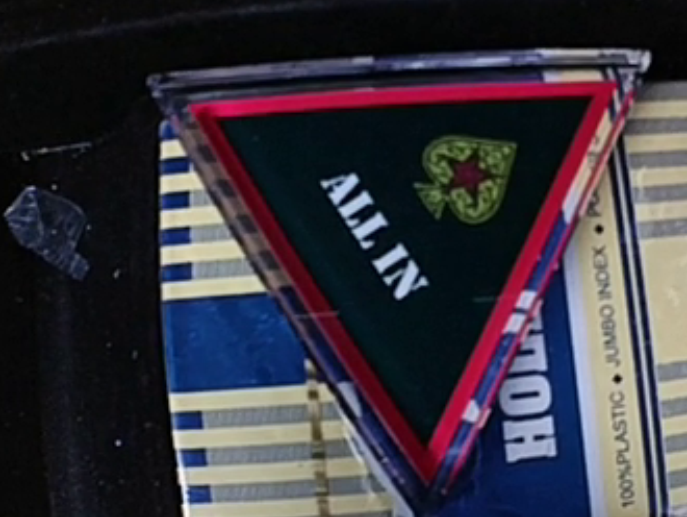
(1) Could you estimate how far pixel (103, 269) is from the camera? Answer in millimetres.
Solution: 118 millimetres
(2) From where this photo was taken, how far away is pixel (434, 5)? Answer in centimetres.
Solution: 8.7 centimetres
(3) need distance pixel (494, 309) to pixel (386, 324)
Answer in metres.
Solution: 0.014 metres
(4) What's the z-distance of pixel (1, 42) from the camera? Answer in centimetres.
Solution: 9.2 centimetres
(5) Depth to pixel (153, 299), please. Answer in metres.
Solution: 0.101 metres
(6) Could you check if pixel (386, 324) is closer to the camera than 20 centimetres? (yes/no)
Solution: Yes
